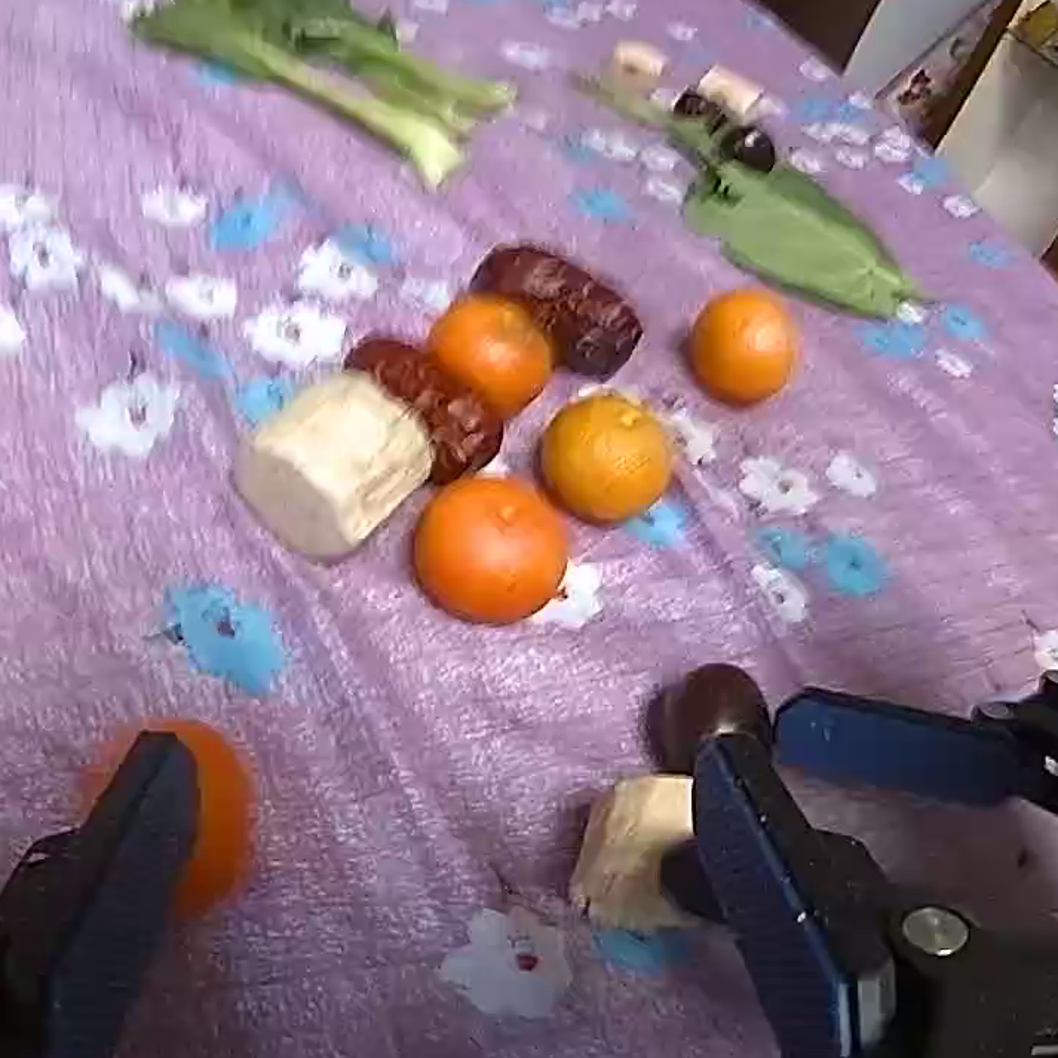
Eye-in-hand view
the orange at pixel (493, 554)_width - 3.4cm
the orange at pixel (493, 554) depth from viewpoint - 19.5cm
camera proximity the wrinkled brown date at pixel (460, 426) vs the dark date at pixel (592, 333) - The wrinkled brown date
